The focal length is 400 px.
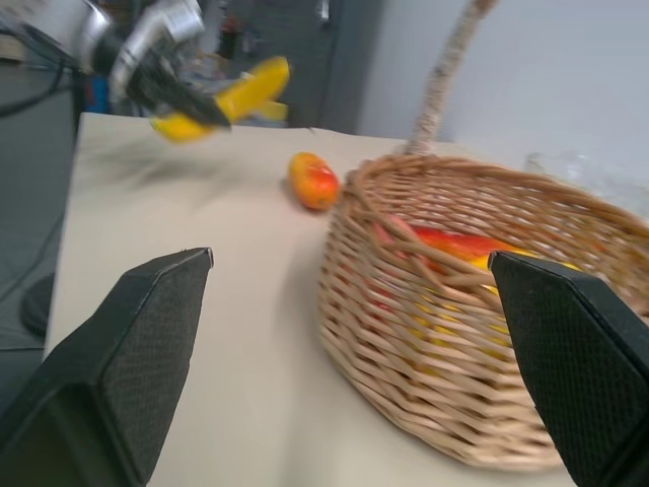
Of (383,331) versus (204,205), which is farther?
(204,205)

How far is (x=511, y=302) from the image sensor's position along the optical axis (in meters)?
0.092

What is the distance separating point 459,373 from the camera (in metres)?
0.179

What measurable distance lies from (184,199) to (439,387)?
316 millimetres

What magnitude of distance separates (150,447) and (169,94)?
35.5 cm

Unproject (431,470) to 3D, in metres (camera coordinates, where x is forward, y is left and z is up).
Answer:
(0.188, -0.053, -0.108)

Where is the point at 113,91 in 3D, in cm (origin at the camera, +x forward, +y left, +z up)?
(35.4, 18.4, 13.3)

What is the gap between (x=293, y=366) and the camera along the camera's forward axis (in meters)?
0.236

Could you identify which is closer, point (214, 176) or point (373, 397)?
point (373, 397)

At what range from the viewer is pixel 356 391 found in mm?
225

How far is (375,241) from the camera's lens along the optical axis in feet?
0.622

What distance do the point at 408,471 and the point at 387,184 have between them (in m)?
0.192

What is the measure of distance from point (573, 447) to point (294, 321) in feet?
0.704

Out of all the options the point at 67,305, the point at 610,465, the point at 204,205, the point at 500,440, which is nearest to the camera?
the point at 610,465

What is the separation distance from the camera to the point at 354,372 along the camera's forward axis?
0.219m

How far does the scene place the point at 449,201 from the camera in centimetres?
33.5

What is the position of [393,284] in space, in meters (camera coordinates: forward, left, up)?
(0.185, -0.034, -0.020)

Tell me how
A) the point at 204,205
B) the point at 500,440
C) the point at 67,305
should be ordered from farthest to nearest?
the point at 204,205 > the point at 67,305 > the point at 500,440

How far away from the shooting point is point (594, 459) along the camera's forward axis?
64mm

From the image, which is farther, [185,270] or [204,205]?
[204,205]

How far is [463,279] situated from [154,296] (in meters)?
0.127

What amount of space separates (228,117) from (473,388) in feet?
1.064

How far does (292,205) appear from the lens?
45.5 centimetres
